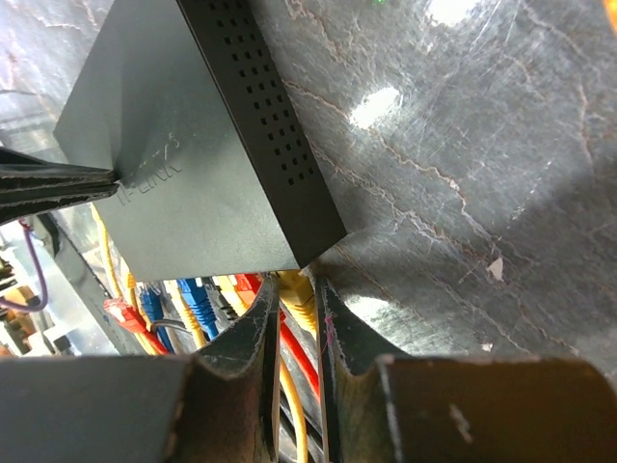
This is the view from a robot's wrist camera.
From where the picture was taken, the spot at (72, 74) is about 22.2 cm away.
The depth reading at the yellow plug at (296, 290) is 14.3 cm.
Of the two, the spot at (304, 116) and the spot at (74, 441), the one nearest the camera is the spot at (74, 441).
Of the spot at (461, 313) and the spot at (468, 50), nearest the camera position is the spot at (468, 50).
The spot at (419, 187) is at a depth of 10.6 cm.
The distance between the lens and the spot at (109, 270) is 31.3 cm.
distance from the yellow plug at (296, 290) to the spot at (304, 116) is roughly 6.3 cm
